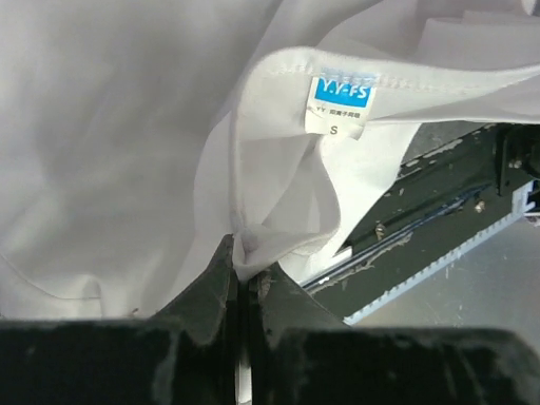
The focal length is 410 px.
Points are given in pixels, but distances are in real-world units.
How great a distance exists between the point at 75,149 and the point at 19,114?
3.0 cm

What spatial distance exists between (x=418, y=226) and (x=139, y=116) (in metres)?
0.26

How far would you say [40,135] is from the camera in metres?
0.18

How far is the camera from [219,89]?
23.1 centimetres

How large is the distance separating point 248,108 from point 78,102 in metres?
0.09

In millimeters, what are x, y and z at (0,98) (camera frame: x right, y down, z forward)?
(-114, -44, 166)

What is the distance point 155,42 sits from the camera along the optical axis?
0.671 ft

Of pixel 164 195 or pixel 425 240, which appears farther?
pixel 425 240

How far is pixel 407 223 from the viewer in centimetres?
36.3

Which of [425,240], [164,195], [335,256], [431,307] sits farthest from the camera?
[431,307]

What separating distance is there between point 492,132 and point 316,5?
247 mm

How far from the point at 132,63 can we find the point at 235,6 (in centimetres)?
6.2

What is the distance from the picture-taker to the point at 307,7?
22.3 centimetres

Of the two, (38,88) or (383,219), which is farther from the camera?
(383,219)

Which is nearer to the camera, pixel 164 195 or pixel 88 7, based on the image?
pixel 88 7

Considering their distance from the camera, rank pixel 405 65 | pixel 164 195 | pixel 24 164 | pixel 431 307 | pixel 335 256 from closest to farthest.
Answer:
pixel 405 65 → pixel 24 164 → pixel 164 195 → pixel 335 256 → pixel 431 307

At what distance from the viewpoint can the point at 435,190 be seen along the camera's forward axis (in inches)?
14.56

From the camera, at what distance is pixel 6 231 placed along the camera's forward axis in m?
0.18

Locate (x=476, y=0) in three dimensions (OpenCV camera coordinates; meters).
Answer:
(0.142, -0.139, 0.283)

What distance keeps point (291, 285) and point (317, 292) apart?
238 millimetres

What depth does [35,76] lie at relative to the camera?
6.82 inches

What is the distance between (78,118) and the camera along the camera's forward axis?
0.20 meters

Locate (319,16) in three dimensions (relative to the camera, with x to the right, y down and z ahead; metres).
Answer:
(0.028, -0.106, 0.231)
